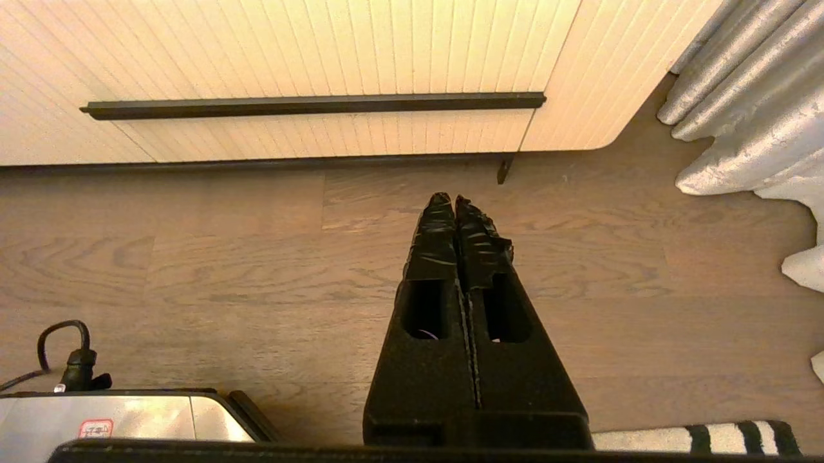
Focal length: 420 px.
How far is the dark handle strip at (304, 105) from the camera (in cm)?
54.5
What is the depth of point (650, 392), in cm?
65.7
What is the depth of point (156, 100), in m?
0.533
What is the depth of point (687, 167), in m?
0.773
